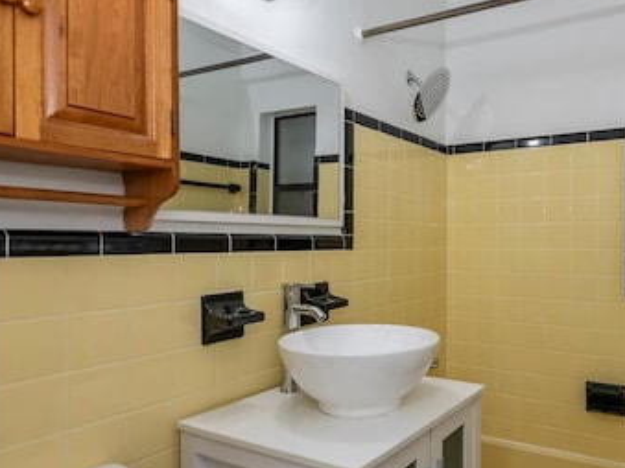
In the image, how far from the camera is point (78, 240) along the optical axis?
116cm

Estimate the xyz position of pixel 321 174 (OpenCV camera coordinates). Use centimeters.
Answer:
(5, -20, 169)

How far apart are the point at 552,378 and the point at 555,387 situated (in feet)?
0.14

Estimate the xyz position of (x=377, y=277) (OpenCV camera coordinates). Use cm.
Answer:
(27, 17, 193)

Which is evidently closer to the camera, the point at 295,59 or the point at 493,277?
the point at 295,59

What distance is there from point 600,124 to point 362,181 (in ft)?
3.52

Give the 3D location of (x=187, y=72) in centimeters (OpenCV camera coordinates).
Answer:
(-29, -40, 133)

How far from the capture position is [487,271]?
225 cm

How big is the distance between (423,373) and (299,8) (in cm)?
121

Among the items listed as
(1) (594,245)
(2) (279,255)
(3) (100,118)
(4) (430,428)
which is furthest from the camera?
(1) (594,245)

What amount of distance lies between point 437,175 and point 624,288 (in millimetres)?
986

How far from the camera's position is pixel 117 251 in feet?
4.00

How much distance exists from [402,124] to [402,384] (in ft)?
4.08

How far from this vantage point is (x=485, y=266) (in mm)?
2254

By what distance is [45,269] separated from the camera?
3.66ft

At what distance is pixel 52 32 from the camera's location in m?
0.91

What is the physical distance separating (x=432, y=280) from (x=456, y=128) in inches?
30.5

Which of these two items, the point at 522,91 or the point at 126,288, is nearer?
the point at 126,288

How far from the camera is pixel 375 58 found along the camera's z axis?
1.95 metres

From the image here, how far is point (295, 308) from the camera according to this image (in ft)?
5.00

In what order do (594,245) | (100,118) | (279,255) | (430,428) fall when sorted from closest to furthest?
(100,118)
(430,428)
(279,255)
(594,245)

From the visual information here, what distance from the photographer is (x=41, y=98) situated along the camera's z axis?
2.94ft

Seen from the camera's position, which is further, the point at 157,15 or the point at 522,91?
the point at 522,91
